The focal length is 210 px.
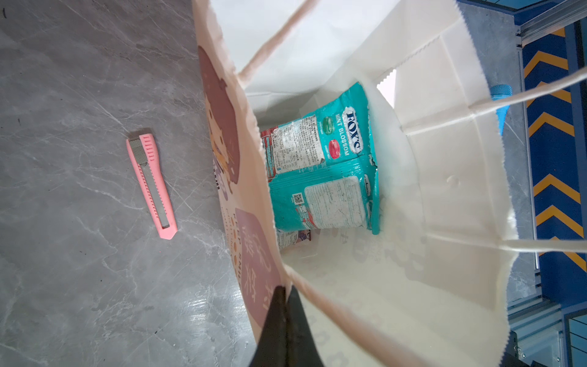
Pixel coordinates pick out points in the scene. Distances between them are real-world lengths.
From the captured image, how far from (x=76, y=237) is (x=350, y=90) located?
378mm

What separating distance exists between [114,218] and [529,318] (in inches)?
38.11

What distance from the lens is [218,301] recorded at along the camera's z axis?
1.059 feet

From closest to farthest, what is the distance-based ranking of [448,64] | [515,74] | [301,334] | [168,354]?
[301,334], [448,64], [168,354], [515,74]

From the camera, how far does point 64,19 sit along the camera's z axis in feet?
0.907

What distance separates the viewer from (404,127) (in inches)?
6.31

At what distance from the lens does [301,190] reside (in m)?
0.223

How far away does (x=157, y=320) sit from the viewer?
0.299 meters

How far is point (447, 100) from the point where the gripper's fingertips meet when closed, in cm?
14.5

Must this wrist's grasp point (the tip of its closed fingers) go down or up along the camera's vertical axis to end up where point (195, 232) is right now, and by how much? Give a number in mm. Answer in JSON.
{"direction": "down", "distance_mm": 24}

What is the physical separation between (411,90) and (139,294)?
0.392 meters

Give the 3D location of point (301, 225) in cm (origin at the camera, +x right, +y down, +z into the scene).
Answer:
(1.8, 5.0, 24.2)

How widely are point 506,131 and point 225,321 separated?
781mm

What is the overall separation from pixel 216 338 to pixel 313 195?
274 millimetres

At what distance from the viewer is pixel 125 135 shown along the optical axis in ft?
0.960

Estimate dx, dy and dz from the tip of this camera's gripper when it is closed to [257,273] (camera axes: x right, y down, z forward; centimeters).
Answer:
(-1.5, -0.1, 2.3)

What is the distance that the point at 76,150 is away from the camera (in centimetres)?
27.7

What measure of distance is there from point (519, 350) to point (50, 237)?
997mm

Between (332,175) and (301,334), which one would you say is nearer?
(301,334)

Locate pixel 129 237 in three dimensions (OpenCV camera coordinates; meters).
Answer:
(-0.221, 0.076, 0.291)

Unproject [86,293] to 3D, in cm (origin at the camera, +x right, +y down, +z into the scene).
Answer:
(-26.8, 14.2, 27.6)

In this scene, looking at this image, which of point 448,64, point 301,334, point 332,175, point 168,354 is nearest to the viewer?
point 301,334

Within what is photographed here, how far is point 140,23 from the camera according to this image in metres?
0.302

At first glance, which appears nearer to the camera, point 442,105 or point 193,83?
point 442,105

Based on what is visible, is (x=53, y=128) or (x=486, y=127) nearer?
(x=486, y=127)

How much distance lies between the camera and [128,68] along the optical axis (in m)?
0.296

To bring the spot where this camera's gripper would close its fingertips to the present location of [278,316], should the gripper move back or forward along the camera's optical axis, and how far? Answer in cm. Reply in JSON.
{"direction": "back", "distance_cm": 2.0}
